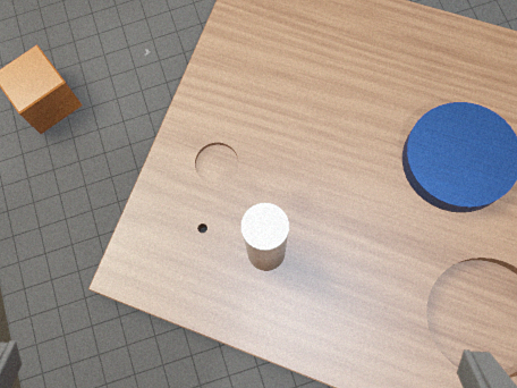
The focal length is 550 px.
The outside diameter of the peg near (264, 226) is 17 mm.
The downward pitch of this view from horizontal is 74 deg.
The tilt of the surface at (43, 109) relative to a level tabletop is 90 deg.
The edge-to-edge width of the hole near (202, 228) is 5 mm.
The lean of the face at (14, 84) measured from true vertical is 90 deg.
